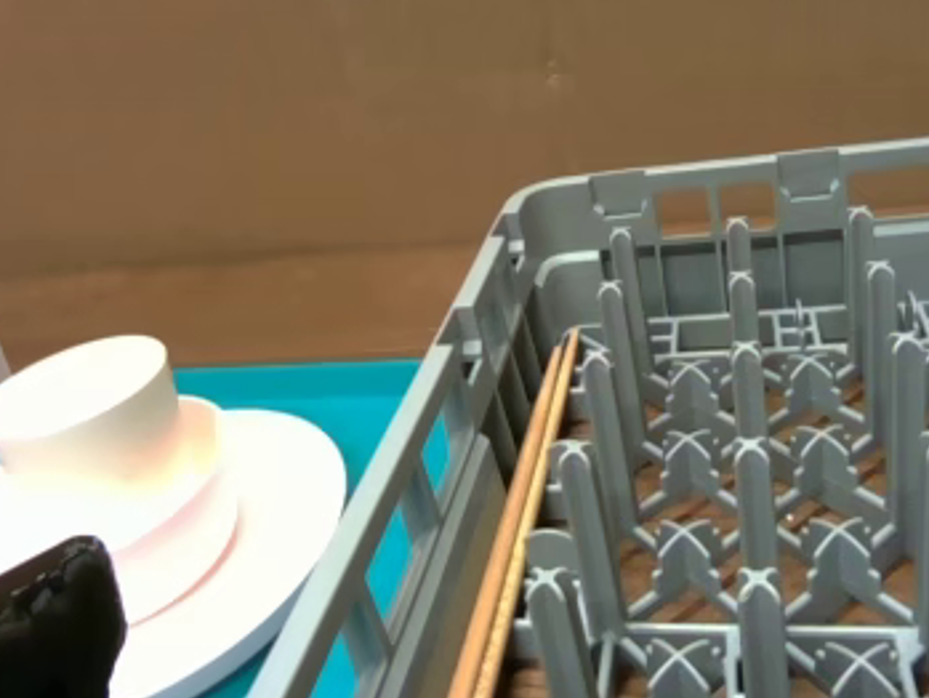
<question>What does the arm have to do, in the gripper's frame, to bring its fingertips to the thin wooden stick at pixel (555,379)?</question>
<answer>11 millimetres to the right, then 157 millimetres down, then 296 millimetres forward.</answer>
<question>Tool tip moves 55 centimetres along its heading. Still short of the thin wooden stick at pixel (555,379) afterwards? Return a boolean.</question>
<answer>False</answer>
